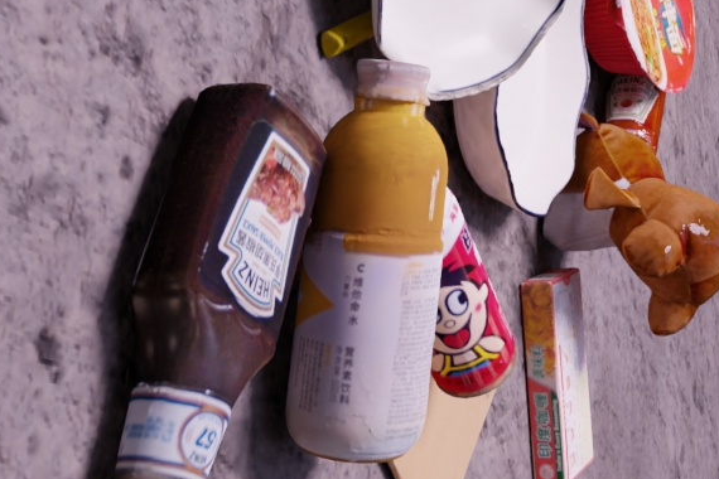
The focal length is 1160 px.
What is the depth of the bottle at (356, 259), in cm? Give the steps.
Edges: (394, 61), (351, 462)
True span ≈ 19.7 cm
Span in pixels = √((394 − 351)² + (462 − 61)²) = 403 px
Depth = focal length × true span / span in pixels = 1160 × 19.7 / 403 = 56.7 cm
